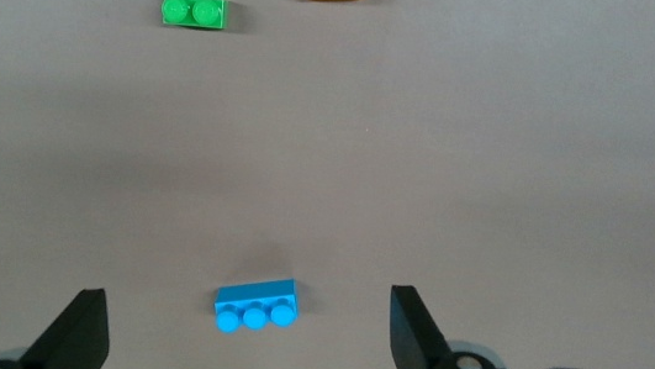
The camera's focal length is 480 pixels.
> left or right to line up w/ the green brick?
left
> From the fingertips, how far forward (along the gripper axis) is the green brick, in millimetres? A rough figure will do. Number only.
334
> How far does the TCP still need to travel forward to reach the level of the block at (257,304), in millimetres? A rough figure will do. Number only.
376
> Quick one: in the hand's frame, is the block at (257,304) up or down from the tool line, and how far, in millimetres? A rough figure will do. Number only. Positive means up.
-191
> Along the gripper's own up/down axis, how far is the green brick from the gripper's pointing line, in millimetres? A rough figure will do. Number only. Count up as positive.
+140
